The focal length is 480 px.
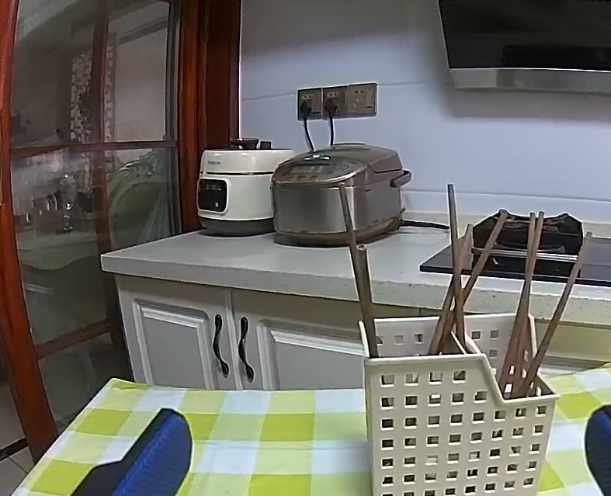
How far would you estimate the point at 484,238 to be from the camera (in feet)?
2.815

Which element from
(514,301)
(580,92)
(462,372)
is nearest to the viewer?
(462,372)

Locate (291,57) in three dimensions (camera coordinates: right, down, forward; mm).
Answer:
(-60, -598, 1434)

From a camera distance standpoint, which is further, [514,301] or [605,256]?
[605,256]

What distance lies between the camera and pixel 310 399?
561 mm

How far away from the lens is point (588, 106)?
1.017 metres

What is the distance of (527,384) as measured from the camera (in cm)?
34.7

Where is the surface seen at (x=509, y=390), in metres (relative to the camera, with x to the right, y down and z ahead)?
(0.168, 0.119, 0.361)

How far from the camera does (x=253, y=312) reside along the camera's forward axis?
914 mm

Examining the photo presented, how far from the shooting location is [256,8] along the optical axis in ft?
4.828

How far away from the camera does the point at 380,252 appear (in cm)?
94.1

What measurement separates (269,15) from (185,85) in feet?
1.167

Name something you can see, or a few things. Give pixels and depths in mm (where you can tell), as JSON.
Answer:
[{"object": "kitchen counter", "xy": [251, 257]}, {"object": "sliding glass door", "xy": [80, 140]}, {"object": "cream perforated utensil basket", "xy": [456, 439], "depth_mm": 325}]

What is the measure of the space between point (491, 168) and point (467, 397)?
99.5 centimetres

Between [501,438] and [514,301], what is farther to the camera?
[514,301]

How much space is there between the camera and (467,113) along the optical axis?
118.8cm

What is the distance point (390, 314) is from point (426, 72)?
0.776 m

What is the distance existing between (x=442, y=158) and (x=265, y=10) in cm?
77.6
